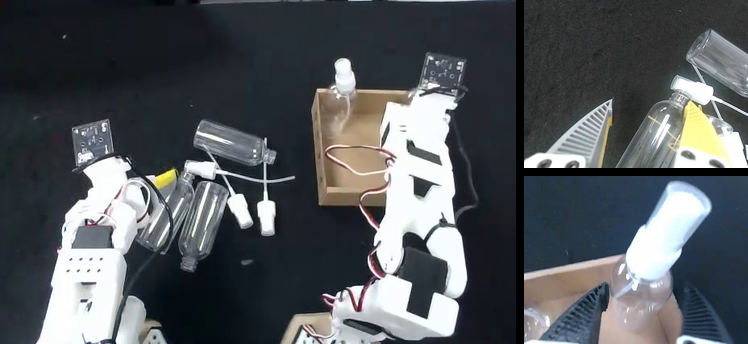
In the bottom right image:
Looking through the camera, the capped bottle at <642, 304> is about 118 mm away.
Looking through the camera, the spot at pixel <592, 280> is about 182 mm away.
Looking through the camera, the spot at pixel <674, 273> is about 219 mm away.
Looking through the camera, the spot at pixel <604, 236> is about 237 mm away.
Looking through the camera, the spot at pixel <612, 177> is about 295 mm away.
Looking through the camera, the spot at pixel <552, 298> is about 184 mm away.
